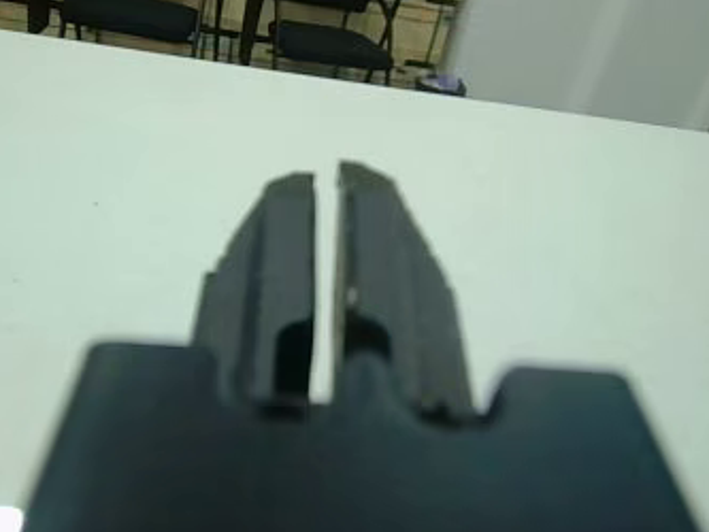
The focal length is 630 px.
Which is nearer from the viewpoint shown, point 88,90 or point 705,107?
point 88,90

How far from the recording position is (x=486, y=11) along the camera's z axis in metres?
2.710

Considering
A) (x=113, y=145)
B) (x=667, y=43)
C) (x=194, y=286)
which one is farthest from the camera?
(x=667, y=43)

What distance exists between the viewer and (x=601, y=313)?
324mm

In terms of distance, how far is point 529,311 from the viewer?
31.1 cm

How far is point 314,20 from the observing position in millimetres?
2679

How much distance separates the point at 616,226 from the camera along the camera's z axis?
0.429 meters

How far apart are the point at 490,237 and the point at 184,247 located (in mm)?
181

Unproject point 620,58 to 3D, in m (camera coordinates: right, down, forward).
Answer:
(1.127, -0.883, 2.688)

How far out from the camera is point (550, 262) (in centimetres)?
36.1

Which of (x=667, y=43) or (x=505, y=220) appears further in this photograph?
(x=667, y=43)

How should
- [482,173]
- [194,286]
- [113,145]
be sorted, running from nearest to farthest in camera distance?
1. [194,286]
2. [113,145]
3. [482,173]

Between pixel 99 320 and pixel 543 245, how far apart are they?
0.837 feet

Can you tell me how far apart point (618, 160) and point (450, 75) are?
2.495m

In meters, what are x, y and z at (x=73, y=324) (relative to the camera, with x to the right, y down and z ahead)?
(-0.105, 0.022, 0.230)

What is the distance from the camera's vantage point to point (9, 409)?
0.626 feet

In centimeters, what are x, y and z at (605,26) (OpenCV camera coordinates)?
(105.0, -100.5, 264.4)

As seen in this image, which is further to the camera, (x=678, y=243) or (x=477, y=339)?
(x=678, y=243)

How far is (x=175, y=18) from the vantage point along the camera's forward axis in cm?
232.0

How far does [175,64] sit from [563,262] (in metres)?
0.374

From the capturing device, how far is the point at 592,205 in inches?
17.91

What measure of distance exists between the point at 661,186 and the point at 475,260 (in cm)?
26.3

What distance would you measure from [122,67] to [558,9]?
100.61 inches
